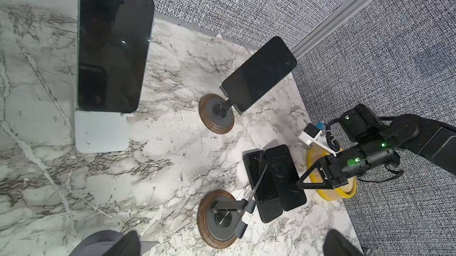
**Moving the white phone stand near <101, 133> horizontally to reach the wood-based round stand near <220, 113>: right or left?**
Right.

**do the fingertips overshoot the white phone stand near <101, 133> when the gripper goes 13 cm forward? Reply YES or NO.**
NO.

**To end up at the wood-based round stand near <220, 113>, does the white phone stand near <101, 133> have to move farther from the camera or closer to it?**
Farther.

